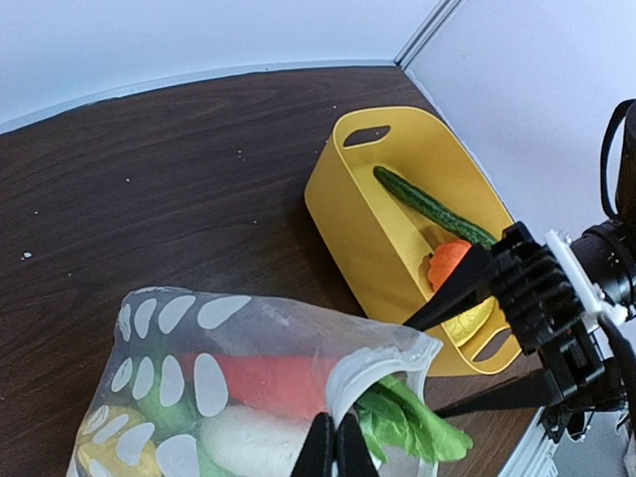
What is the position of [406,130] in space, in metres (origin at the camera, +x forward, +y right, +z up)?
(0.447, 0.119, 0.147)

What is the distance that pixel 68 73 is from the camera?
0.329m

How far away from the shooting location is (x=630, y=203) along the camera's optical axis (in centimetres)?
13.4

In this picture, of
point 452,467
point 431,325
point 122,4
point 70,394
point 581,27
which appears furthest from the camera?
point 581,27

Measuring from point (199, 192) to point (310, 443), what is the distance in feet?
1.134

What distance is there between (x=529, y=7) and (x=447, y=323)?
0.611 m

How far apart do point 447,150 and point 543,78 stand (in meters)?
0.327

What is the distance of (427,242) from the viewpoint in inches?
19.14

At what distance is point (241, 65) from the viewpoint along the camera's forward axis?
0.509 metres

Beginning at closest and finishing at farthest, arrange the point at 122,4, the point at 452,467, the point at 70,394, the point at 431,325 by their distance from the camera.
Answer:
the point at 431,325
the point at 70,394
the point at 122,4
the point at 452,467

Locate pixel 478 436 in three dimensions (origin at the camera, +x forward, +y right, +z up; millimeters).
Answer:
(380, 213, -263)

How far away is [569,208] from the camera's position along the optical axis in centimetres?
57.3

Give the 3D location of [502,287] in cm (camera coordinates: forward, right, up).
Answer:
(10.7, 6.3, -1.7)

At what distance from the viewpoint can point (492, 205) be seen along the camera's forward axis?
1.375ft

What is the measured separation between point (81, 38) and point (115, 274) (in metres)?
0.284

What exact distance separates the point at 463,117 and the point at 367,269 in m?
0.531

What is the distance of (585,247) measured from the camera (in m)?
0.164

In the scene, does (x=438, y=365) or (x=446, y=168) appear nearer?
(x=438, y=365)

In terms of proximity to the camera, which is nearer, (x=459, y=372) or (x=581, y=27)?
(x=459, y=372)

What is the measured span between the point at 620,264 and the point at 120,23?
20.67 inches

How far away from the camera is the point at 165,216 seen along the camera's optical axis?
13.68 inches

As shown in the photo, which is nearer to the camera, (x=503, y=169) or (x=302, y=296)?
(x=302, y=296)

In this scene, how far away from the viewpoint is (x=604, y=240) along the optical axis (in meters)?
0.158
